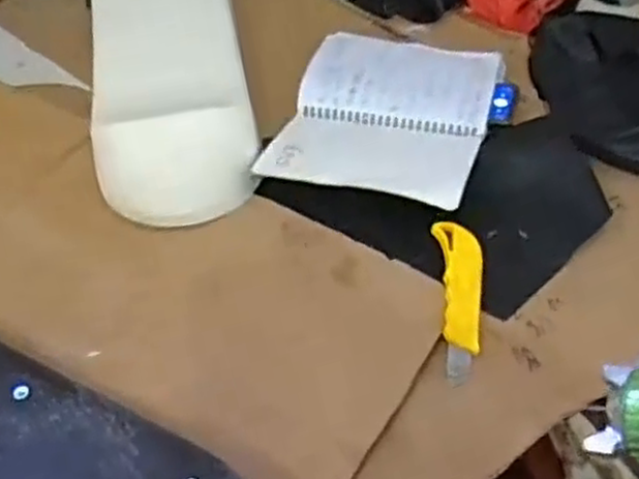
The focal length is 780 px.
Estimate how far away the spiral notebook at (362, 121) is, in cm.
83.4
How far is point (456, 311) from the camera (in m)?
0.696
